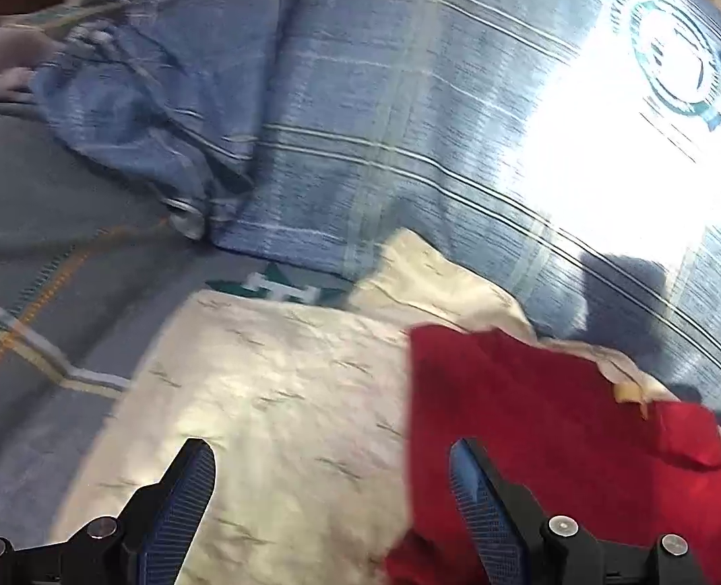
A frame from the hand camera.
At what distance from the camera does pixel column 633, row 53 appear? Reply in plain English.
Its depth is about 27.2 cm.

Can you see the cream cloth?
Yep

Please tell me the depth of pixel column 629, row 193 as seen from the camera. Reply in plain English.
Close to 30.7 cm.

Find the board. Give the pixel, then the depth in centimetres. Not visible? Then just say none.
none

